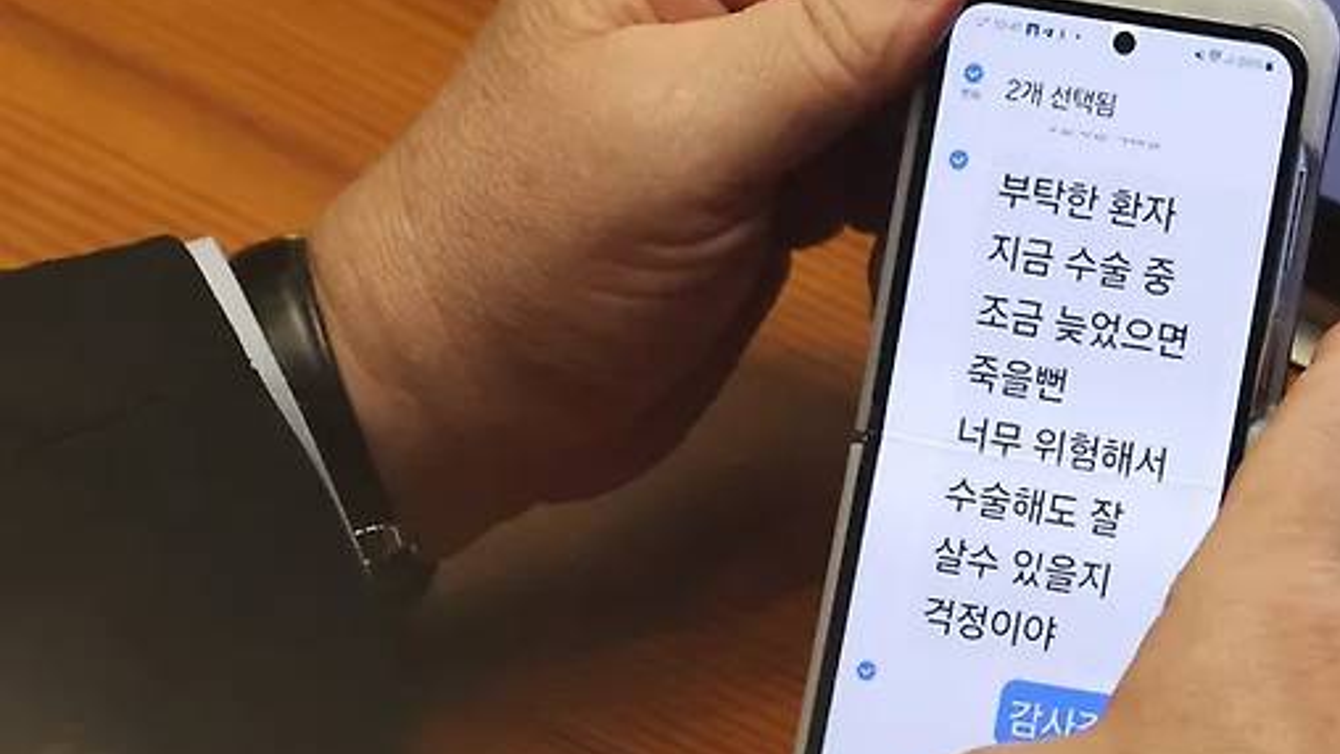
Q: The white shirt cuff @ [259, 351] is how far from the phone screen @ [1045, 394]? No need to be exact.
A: roughly 16 cm
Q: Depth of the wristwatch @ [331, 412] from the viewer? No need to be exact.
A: Roughly 62 cm.
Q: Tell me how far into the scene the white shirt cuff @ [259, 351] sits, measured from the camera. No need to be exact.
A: Maybe 62 cm.
